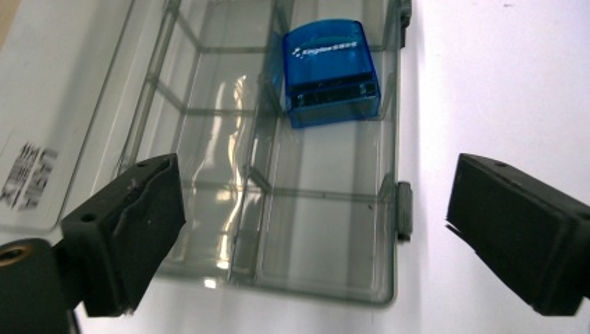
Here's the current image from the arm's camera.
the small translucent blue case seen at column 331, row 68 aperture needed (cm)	4.9
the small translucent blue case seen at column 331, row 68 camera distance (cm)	16.5
